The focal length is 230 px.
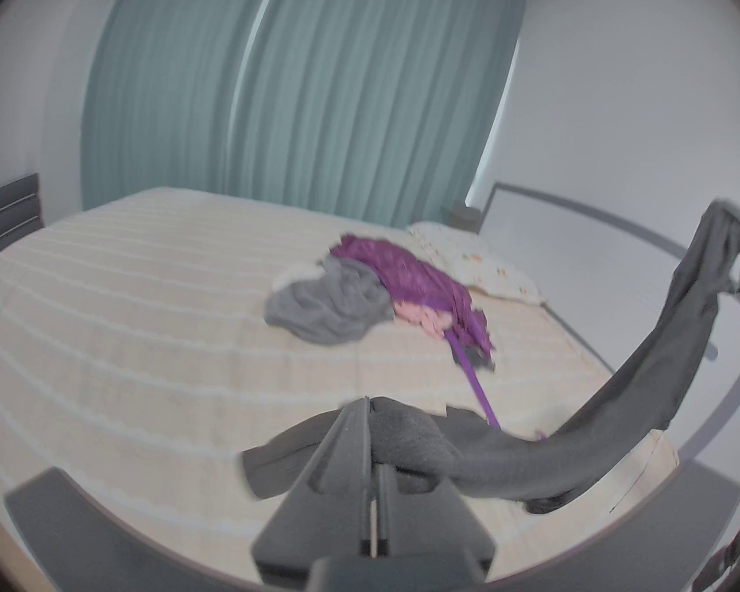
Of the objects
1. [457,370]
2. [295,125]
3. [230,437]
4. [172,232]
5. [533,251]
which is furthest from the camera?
[295,125]

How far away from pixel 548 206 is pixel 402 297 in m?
0.891

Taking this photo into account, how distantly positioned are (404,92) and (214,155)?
1.299 metres

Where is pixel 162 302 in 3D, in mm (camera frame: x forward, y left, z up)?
(333, 380, -14)

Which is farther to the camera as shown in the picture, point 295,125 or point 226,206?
point 295,125

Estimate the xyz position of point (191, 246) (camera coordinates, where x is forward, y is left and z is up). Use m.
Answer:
(0.523, 0.491, 0.131)

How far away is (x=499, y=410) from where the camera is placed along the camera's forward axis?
33.9 cm

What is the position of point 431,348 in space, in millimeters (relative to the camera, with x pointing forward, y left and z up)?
(447, -124, -106)

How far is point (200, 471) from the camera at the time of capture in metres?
0.166

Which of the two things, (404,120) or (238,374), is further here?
(404,120)

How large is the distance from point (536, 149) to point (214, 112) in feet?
6.308

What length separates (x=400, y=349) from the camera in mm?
419

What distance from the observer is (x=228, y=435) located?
211 mm

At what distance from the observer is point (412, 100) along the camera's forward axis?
114.5 cm

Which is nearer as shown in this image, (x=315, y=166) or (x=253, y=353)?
(x=253, y=353)

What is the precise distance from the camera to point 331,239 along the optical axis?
84.8 cm

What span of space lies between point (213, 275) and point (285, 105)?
130.4 centimetres

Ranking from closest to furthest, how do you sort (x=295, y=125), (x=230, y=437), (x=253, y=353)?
(x=230, y=437)
(x=253, y=353)
(x=295, y=125)

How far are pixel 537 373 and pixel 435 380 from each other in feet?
0.947

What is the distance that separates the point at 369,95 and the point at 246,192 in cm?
101.4

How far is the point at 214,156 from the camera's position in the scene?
3.892 feet

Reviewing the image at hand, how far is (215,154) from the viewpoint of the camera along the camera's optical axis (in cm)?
117.8

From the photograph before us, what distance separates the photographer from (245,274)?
48.8 cm
